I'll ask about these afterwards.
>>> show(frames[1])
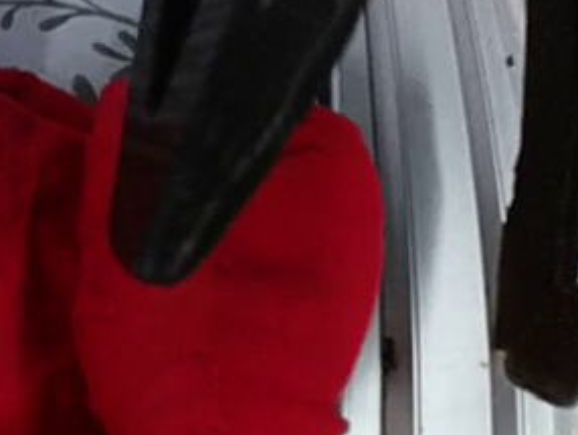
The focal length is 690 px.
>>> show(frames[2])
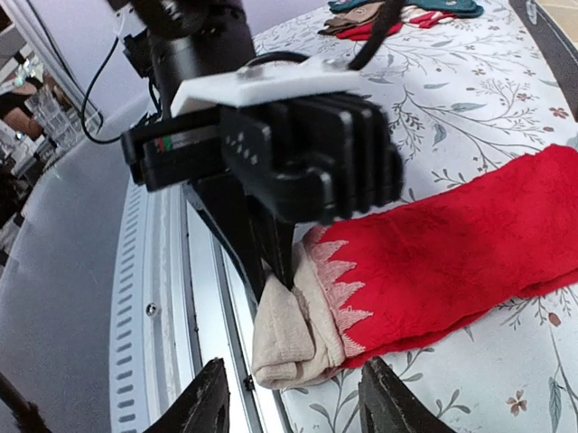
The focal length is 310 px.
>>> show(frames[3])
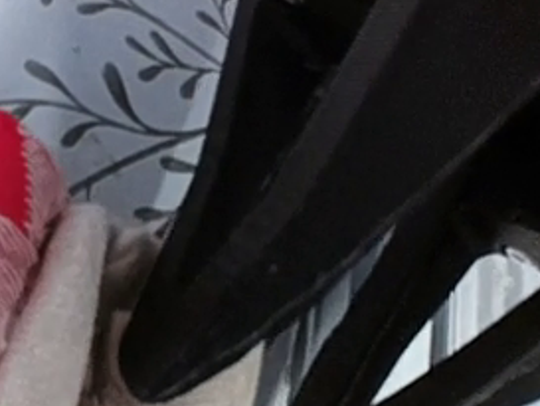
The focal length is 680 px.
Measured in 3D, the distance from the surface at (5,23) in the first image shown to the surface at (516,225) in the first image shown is 10.0 cm.
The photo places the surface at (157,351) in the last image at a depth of 8.5 cm.
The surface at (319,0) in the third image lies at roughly 10.2 cm from the camera.
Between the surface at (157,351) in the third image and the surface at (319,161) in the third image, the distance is 3.3 cm.
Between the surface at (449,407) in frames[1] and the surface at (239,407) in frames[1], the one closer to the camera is the surface at (239,407) in frames[1].
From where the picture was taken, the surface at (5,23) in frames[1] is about 12.0 cm away.
